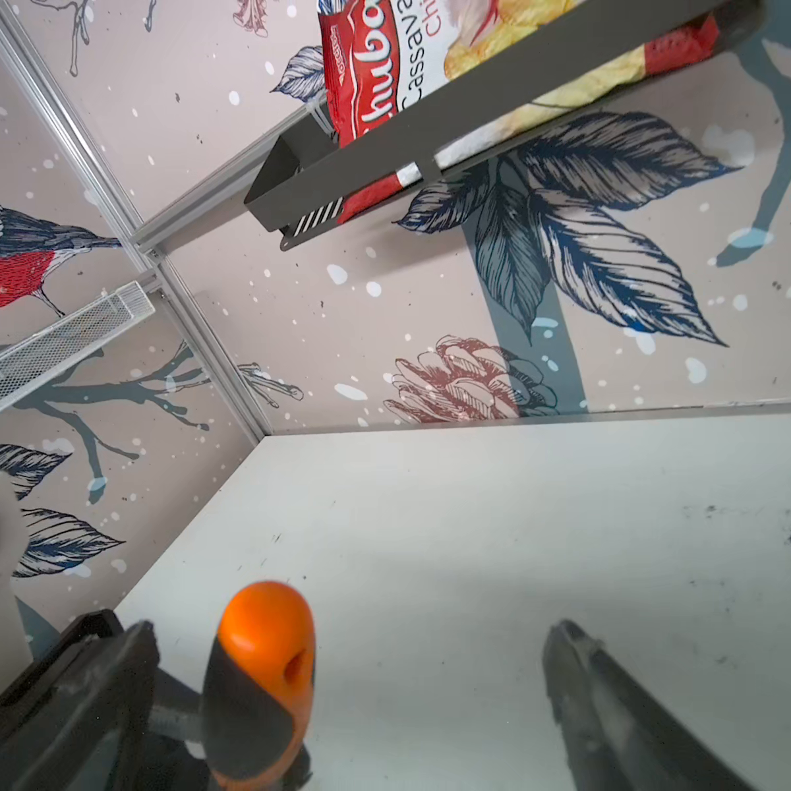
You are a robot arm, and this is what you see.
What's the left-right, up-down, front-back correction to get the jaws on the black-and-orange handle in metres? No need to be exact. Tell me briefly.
Should be 0.02 metres left, 0.00 metres down and 0.00 metres back.

